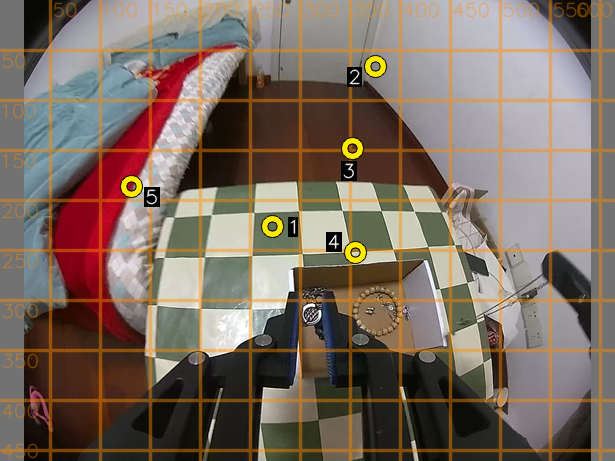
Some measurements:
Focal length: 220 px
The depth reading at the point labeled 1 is 13.2 in.
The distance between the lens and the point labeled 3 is 45.9 in.
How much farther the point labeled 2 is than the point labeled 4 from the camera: 45.2 in.
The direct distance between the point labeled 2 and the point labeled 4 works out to 81.5 in.
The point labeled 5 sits 12.6 in from the camera.
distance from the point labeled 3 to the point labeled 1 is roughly 40.4 in
